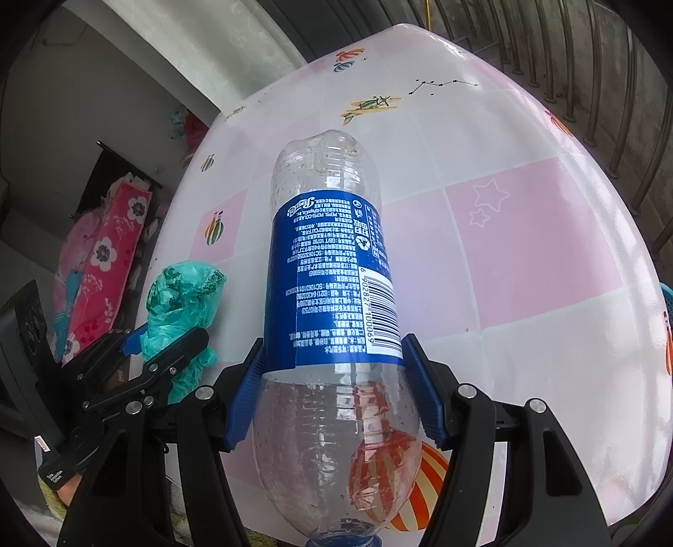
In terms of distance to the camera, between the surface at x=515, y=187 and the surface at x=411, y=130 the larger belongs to the surface at x=411, y=130.
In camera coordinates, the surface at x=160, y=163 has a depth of 1.618 meters.
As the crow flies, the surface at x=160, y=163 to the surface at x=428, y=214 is 2.268 meters.
